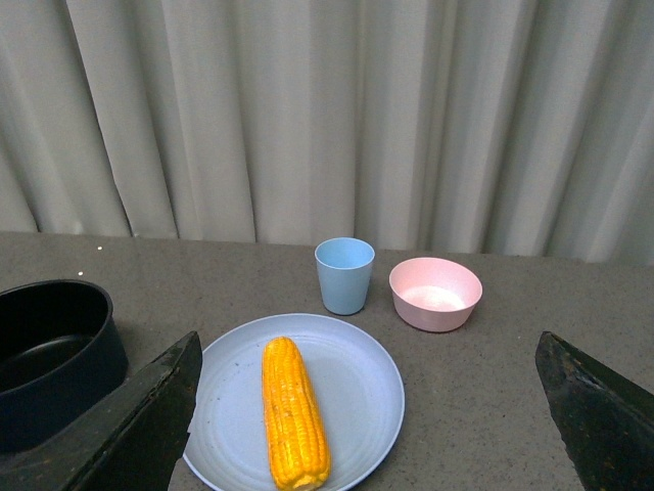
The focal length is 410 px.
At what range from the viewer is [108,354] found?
41.6 cm

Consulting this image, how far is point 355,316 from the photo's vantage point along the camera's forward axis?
55.0 cm

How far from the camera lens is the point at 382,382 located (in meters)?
0.43

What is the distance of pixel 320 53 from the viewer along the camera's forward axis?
21.52 inches

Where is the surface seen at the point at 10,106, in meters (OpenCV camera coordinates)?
(-0.506, -0.229, 0.643)

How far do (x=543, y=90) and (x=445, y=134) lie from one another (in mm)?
146

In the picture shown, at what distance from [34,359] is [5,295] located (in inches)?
3.27

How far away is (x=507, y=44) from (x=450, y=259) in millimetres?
325

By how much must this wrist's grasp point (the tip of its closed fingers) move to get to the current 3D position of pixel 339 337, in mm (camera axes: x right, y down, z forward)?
(7, 81, 386)

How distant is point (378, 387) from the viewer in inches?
16.87

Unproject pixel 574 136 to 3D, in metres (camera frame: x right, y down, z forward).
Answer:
(0.362, -0.167, 0.591)

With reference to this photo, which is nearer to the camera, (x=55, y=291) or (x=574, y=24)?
(x=55, y=291)

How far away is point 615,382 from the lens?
0.257 feet

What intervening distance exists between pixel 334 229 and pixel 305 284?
5.09 inches

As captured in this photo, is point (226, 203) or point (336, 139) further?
point (226, 203)

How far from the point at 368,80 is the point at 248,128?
0.635 ft

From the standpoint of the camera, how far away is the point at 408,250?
0.71 meters

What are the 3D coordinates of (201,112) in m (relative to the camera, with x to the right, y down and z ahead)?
(-0.182, -0.200, 0.587)

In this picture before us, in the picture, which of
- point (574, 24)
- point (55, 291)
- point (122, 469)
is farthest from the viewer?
point (574, 24)

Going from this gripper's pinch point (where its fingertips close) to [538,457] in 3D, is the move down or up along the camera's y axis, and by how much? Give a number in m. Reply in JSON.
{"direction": "down", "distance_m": 0.168}

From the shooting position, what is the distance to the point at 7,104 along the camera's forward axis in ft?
2.11

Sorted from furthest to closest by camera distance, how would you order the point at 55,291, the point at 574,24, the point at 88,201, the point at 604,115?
1. the point at 88,201
2. the point at 604,115
3. the point at 574,24
4. the point at 55,291

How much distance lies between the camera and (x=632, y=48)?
0.54 metres

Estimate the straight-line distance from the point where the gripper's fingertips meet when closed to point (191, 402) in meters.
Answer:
0.04

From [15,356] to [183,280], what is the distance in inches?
8.79

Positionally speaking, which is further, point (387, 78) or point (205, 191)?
point (205, 191)

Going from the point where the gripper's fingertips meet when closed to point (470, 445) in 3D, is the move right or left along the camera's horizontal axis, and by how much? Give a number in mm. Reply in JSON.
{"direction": "right", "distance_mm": 127}
